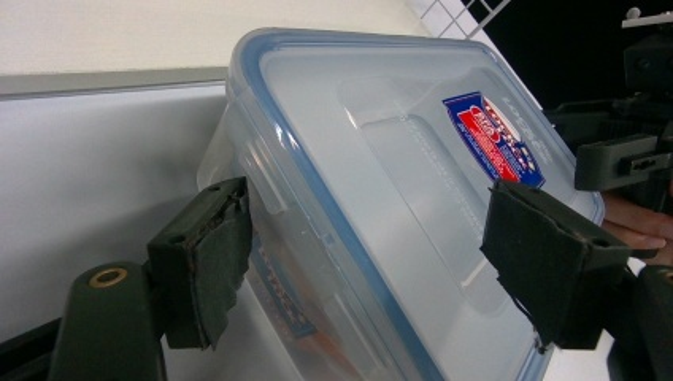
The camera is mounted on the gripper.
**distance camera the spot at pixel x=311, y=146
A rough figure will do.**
9 cm.

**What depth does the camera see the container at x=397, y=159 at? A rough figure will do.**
11 cm.

